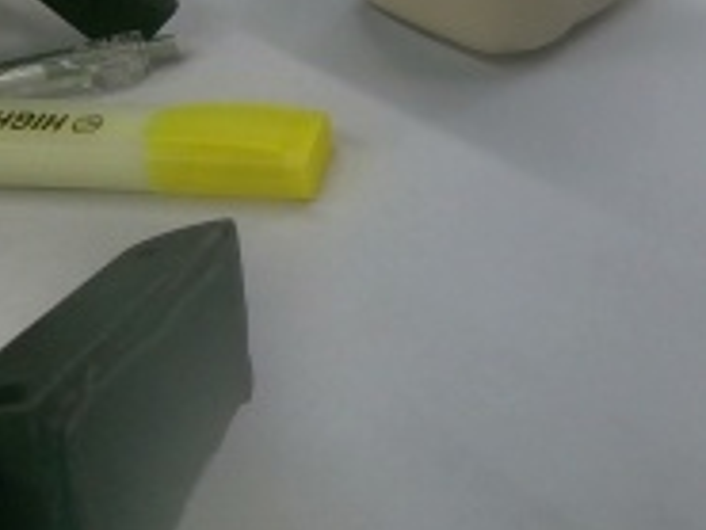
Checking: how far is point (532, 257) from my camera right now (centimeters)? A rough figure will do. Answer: 18 cm
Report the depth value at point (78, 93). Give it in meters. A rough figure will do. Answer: 0.25 m
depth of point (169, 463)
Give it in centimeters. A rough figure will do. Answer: 8 cm
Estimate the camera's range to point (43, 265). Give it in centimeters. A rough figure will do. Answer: 20 cm
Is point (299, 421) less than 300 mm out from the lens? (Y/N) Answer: Y
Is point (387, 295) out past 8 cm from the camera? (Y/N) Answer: Y
